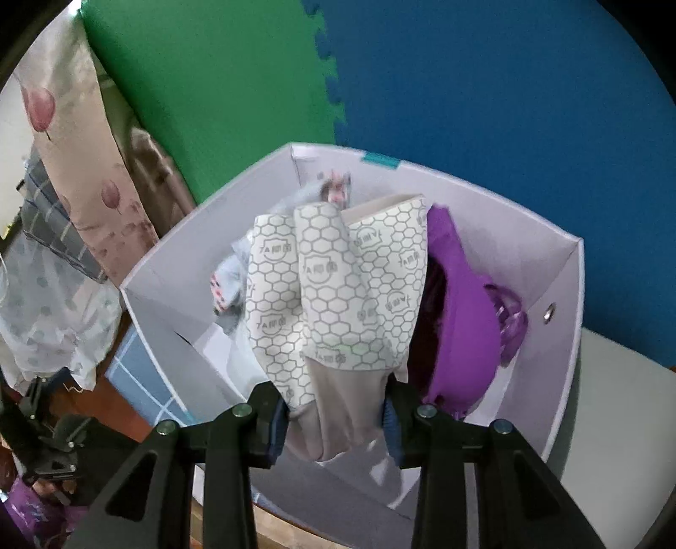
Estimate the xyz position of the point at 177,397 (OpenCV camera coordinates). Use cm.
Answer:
(-8.1, 5.5, 10.9)

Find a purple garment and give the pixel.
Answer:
[460,320]

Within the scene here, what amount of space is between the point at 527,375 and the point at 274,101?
489 millimetres

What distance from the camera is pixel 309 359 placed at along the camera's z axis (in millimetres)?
82

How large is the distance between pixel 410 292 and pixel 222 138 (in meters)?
0.552

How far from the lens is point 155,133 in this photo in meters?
0.507

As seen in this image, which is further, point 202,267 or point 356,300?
point 202,267

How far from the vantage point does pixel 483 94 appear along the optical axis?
19.5cm

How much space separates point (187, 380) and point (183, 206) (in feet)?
2.206

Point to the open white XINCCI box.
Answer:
(568, 295)

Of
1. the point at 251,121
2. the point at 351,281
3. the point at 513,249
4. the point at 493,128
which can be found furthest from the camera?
the point at 251,121

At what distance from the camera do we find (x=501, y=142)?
231 millimetres

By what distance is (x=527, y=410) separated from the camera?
11.6 cm

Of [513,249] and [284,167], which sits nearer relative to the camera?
[513,249]

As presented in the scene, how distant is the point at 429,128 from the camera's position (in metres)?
0.274

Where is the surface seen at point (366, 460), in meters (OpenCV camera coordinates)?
(0.026, 0.133, 0.174)

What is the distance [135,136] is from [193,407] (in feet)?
2.613

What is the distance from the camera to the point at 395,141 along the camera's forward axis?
1.035 feet

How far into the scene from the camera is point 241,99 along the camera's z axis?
13.93 inches
